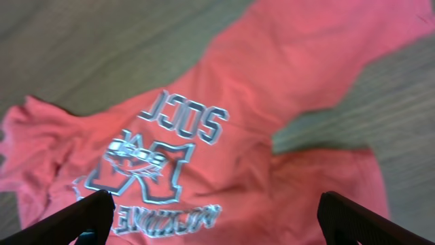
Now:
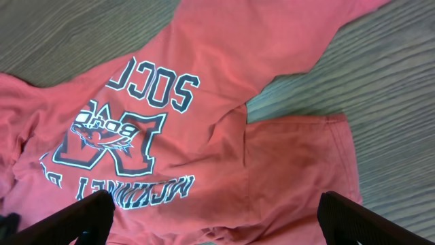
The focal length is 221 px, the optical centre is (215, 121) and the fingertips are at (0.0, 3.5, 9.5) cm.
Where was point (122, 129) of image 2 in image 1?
[152, 158]
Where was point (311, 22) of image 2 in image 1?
[334, 62]
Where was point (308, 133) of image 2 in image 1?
[334, 166]
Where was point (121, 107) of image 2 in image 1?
[151, 136]
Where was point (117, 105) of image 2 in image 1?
[148, 135]
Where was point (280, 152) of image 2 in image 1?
[306, 185]
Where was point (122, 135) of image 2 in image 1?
[151, 163]
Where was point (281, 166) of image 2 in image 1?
[307, 199]
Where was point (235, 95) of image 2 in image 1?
[261, 128]
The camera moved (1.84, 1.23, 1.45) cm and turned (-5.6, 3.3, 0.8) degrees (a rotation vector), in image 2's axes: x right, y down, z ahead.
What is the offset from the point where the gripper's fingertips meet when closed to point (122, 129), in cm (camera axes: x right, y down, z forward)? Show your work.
Same point in image 1: (152, 158)
Lens distortion: small
Without the rotation = (152, 158) rotated by (5.6, -3.3, -0.8) degrees = (139, 138)
Disparity in x = 139 - 122 = 17 px
Pixels from centre = 139 - 215 = -76 px
Depth = (focal length * move right - pixels from centre * move ahead) / disparity = (221 * 1.84 - (-76) * 1.45) / 17 = (406.64 - (-110.2)) / 17 = 516.84 / 17 = 30.4 cm
Right of the camera = (x - centre x) * depth / focal length = (122 - 215) * 30.4 / 221 = -12.8 cm
Down from the camera = (y - centre y) * depth / focal length = (129 - 121) * 30.4 / 221 = 1.1 cm
From the fingertips = (right, down, depth) - fingertips = (-12.8, 1.1, 30.4) - (0.0, 3.5, 9.5) = (-12.8, -2.4, 20.9) cm
Between the fingers? no
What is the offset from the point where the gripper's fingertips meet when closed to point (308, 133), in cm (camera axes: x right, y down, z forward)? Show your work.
Same point in image 1: (334, 166)
Lens distortion: small
Without the rotation = (334, 166) rotated by (5.6, -3.3, -0.8) degrees = (317, 141)
Disparity in x = 317 - 308 = 9 px, too small to triangulate
Depth by eye: about 26.4 cm
Right of the camera = (x - centre x) * depth / focal length = (308 - 215) * 26.4 / 221 = 11.1 cm
Down from the camera = (y - centre y) * depth / focal length = (133 - 121) * 26.4 / 221 = 1.4 cm
From the fingertips = (right, down, depth) - fingertips = (11.1, 1.4, 26.4) - (0.0, 3.5, 9.5) = (11.1, -2.1, 16.9) cm
Between the fingers? no
